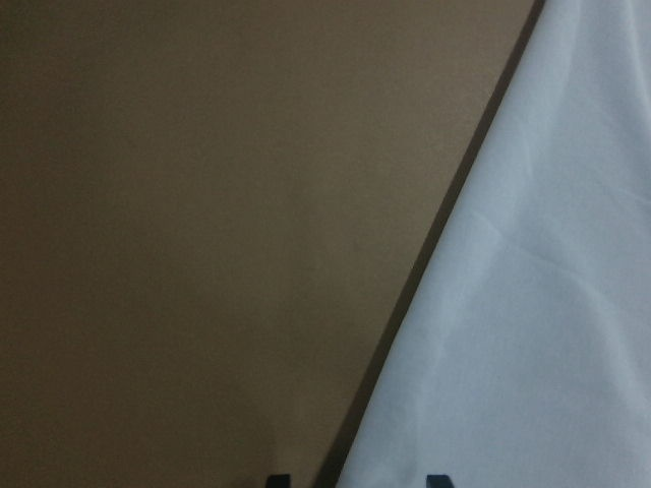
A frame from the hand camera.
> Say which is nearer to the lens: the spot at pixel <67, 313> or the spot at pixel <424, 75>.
the spot at pixel <67, 313>
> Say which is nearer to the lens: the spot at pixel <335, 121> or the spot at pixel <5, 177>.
the spot at pixel <5, 177>
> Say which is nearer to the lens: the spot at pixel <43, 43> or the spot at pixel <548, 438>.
the spot at pixel <43, 43>
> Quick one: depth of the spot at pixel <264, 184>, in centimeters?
roughly 17.2 cm
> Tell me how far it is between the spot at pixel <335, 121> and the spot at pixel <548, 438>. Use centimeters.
roughly 15.5 cm
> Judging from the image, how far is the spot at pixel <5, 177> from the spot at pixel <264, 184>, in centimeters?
roughly 8.2 cm
